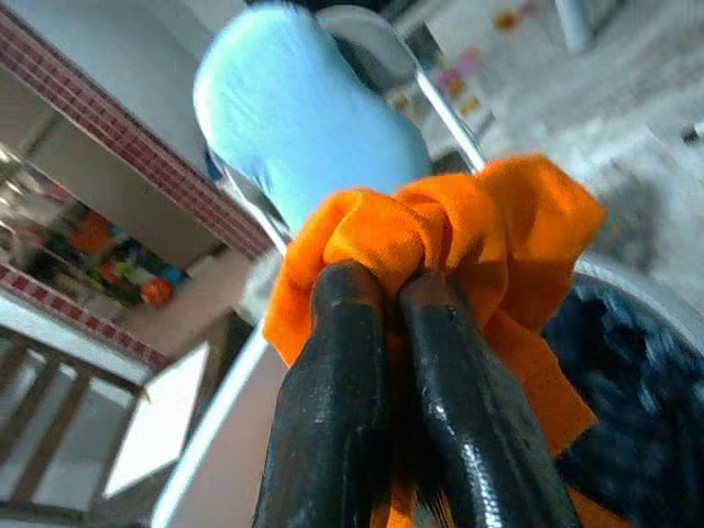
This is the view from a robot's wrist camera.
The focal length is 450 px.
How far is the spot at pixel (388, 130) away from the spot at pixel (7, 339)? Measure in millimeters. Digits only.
974
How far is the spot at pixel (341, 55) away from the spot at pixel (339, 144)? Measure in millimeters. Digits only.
153
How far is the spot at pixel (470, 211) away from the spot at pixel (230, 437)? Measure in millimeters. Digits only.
370
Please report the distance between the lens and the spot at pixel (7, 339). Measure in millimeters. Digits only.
1012
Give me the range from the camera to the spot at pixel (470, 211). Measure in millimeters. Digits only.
103
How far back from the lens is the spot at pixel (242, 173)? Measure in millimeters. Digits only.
845
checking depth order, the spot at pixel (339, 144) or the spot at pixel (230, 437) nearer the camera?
spot at pixel (230, 437)
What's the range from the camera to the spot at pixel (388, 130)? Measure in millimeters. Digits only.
755
